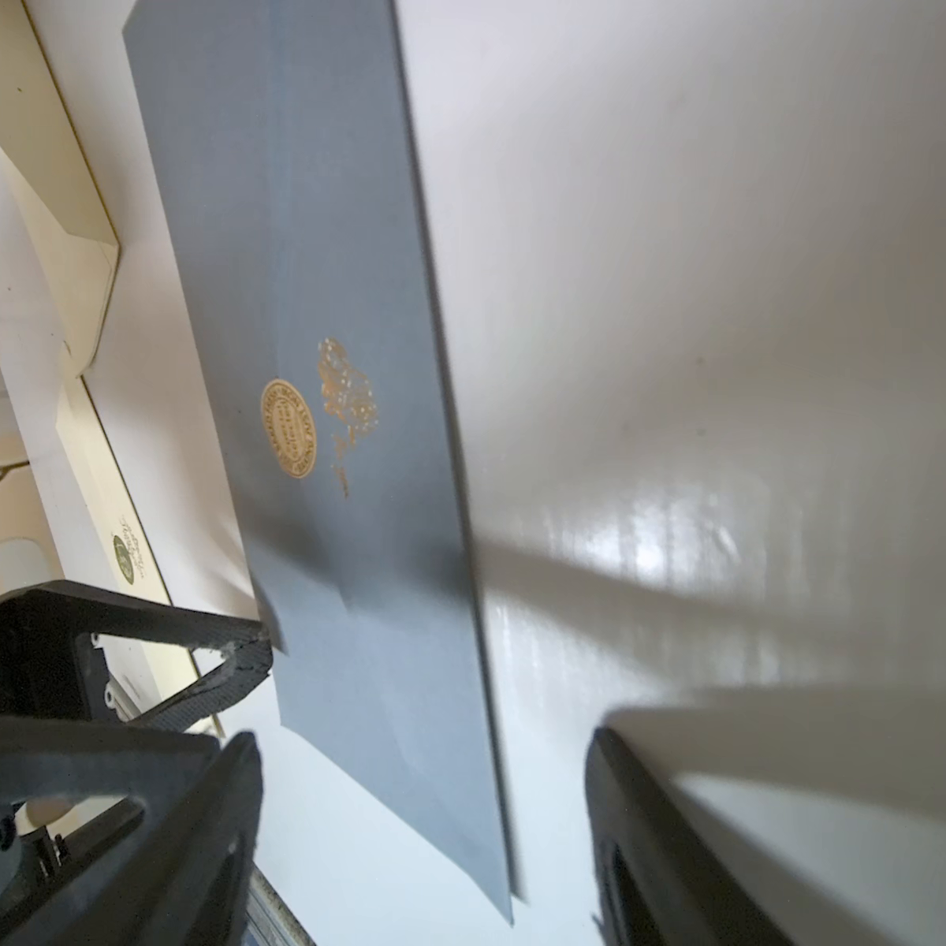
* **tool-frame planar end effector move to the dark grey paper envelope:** Left 3.3 cm, then up 10.4 cm.
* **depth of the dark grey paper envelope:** 11.5 cm.
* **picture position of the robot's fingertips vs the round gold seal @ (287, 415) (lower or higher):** Lower.
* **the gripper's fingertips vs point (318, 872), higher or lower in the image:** Higher.
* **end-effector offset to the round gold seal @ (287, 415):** Left 3.7 cm, then up 3.4 cm, then forward 7.4 cm.
